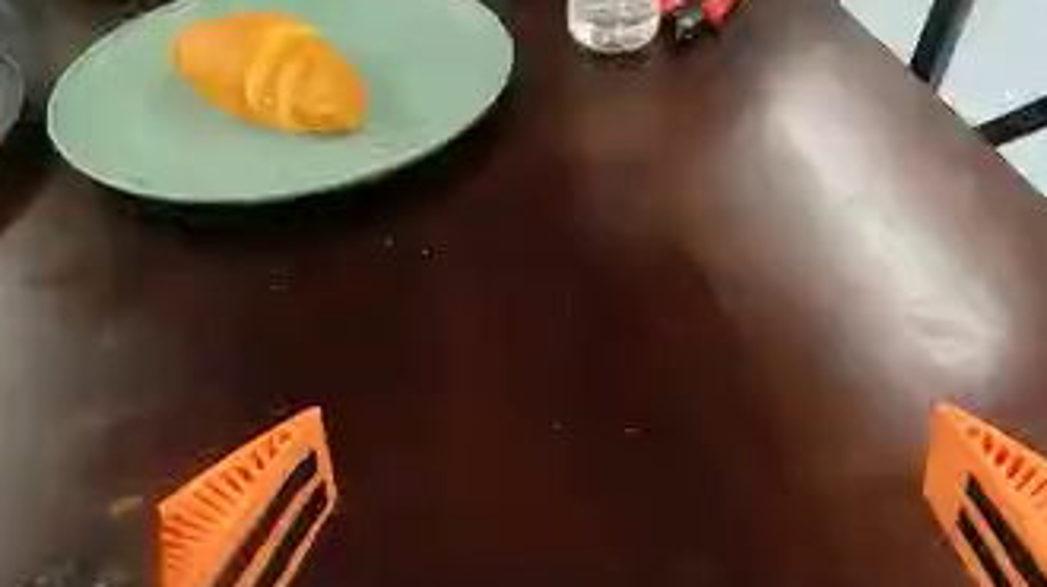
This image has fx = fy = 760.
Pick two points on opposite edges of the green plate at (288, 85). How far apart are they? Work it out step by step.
Physical size ≈ 25.3 cm
Edges: (52, 136), (508, 39)
Size in the image = √((508 − 52)² + (136 − 39)²) = 466 px
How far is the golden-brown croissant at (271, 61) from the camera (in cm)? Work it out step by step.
Physical size ≈ 6.3 cm
Edges: (271, 14), (271, 125)
Size in the image = 125 − 14 = 111 px
Distance = focal length × physical size ÷ size in the image = 760 × 6.3 ÷ 111 = 43.1 cm
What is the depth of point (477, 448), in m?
0.283
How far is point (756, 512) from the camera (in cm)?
26.6
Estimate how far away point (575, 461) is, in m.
0.280
